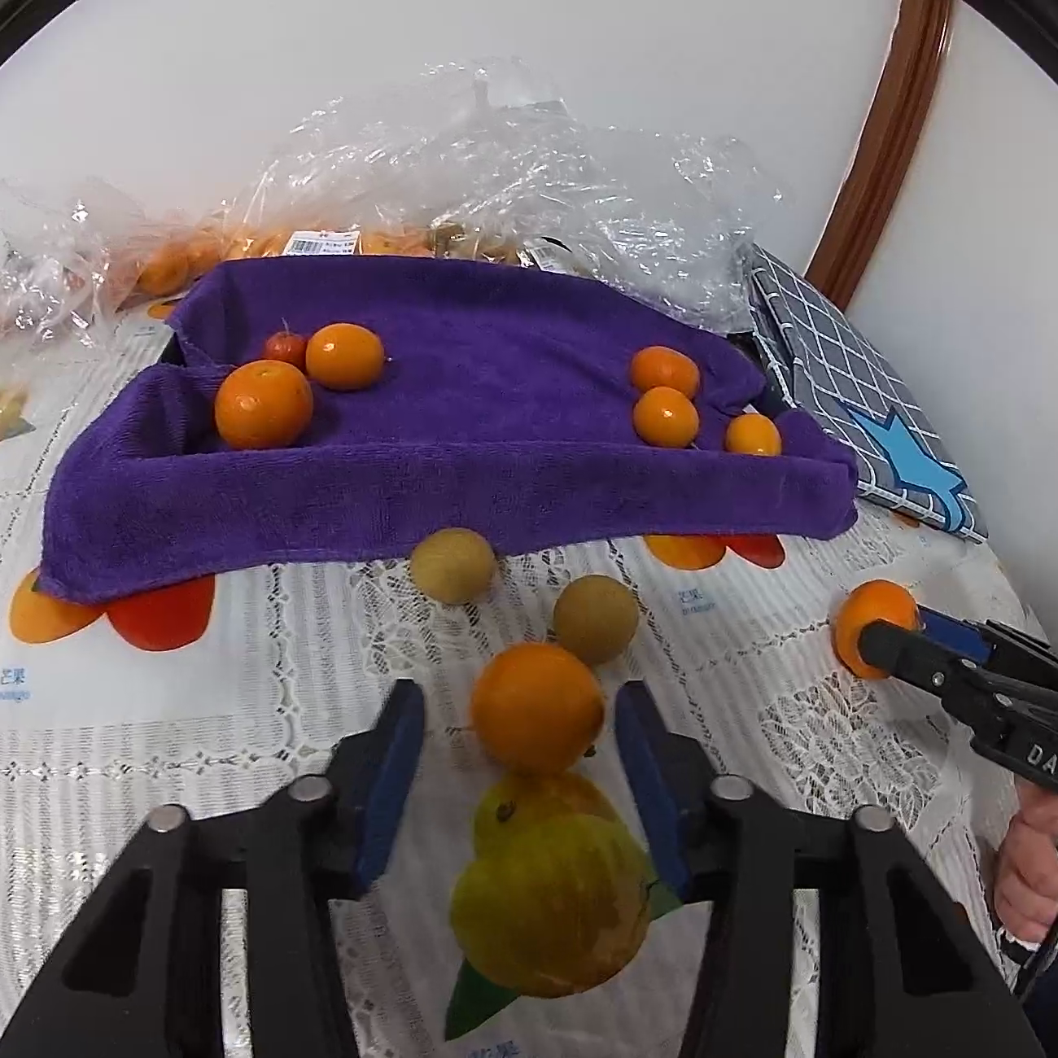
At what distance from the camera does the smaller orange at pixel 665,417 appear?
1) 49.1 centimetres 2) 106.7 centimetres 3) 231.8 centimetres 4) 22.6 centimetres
4
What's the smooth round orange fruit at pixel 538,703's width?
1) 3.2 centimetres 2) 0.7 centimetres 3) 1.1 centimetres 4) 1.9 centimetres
1
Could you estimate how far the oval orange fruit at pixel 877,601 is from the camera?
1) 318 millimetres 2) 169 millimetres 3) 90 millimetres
2
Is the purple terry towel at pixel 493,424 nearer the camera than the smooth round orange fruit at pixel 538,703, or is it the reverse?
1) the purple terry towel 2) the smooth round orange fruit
2
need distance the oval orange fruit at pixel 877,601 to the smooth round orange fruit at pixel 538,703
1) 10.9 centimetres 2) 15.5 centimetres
2
